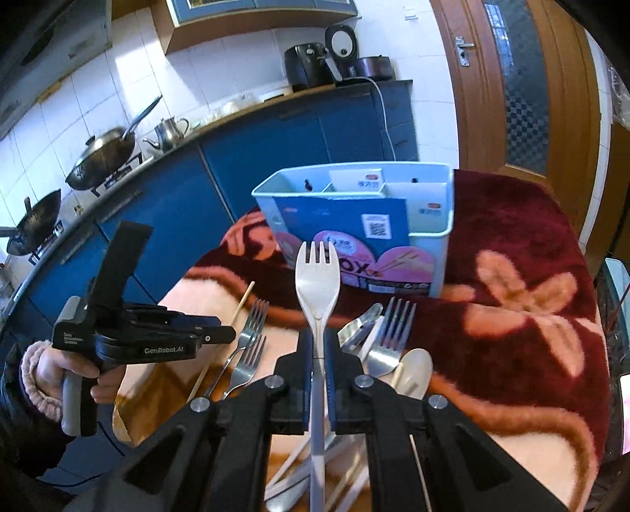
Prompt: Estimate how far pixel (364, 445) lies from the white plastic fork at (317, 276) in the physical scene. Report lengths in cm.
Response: 12.2 cm

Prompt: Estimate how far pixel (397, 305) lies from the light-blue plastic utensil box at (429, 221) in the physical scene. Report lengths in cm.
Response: 9.4 cm

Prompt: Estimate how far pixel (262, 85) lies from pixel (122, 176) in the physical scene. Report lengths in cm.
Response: 90.6 cm

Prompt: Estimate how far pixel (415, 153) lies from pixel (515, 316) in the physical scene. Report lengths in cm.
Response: 148.6 cm

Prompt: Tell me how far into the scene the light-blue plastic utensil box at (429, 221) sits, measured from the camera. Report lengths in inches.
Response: 8.5 in

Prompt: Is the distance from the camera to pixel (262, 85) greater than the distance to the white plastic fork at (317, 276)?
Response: yes

